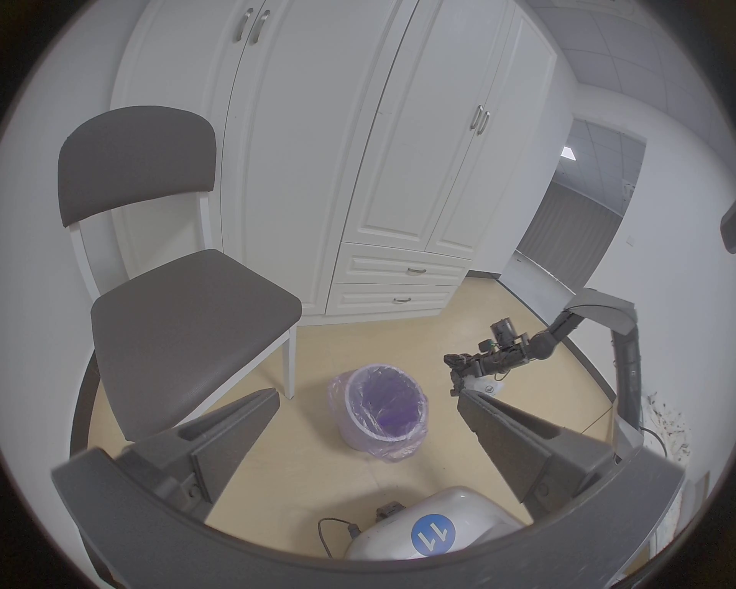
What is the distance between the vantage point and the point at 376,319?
1.09 m

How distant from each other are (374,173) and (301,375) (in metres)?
0.77

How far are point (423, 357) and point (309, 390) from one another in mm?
587

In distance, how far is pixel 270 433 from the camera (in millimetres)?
510

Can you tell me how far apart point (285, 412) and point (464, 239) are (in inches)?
42.83

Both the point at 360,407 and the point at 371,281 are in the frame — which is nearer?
the point at 360,407

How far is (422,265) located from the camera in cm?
93.3

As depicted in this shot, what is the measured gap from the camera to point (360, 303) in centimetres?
94.3

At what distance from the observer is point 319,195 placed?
1.865ft

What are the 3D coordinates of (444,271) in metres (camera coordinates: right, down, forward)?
(0.418, -0.126, 1.027)

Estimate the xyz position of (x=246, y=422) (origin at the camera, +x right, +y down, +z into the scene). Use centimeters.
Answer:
(-4.8, 5.1, 6.2)

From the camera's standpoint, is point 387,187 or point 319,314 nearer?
point 387,187

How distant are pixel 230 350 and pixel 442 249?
922mm

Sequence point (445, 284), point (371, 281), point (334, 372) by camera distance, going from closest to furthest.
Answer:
point (334, 372) → point (371, 281) → point (445, 284)

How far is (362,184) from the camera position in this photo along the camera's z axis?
595 millimetres

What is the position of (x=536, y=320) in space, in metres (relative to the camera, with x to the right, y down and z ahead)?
(1.888, 0.291, 1.789)

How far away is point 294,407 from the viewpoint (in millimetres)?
610

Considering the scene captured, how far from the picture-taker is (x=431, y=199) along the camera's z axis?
71.8 cm

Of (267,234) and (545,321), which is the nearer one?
(267,234)

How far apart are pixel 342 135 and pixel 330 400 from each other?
733 millimetres

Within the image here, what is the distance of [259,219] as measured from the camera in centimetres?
54.3

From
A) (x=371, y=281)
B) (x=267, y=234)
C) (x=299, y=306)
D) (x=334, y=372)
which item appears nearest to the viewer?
(x=299, y=306)

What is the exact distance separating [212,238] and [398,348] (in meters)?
0.91
